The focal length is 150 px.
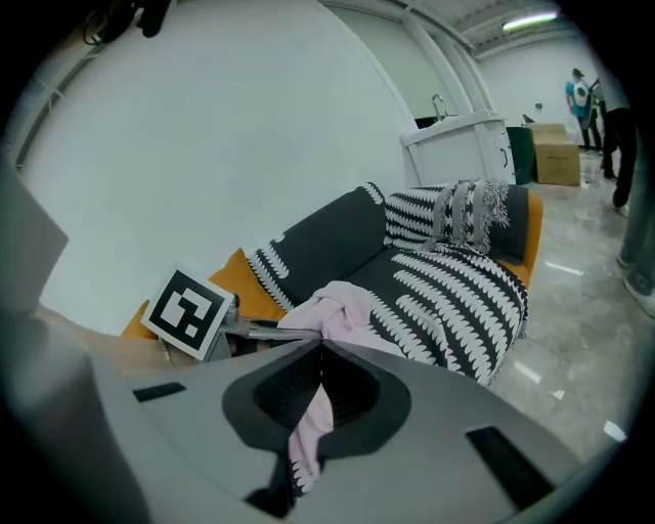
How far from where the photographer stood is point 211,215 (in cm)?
50.9

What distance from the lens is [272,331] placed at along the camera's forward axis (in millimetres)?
151

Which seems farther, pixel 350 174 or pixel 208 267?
pixel 350 174

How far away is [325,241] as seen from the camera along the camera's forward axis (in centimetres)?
60.5

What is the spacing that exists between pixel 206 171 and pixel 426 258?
33.77 inches

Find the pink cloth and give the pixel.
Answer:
[342,306]

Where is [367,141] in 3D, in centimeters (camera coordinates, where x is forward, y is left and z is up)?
(64.5, -20.7, 60.9)

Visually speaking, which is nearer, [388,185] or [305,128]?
[305,128]

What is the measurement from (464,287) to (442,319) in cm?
10.7

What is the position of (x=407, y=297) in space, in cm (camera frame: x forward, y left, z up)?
(37.0, -21.1, -9.0)

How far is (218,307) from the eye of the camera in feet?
0.365

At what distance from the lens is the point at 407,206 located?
531 millimetres

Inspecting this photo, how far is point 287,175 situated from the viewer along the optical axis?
57.3cm

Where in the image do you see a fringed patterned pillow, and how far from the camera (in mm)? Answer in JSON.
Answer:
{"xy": [466, 215], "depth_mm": 340}

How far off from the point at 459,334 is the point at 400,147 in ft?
3.093

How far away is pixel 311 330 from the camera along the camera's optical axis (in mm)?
186

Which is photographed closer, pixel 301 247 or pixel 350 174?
pixel 301 247

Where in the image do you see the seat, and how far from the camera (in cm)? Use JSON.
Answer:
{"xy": [450, 298], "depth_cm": 29.8}

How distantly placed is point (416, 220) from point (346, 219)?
0.273 metres

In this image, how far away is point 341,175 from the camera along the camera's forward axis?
646 millimetres
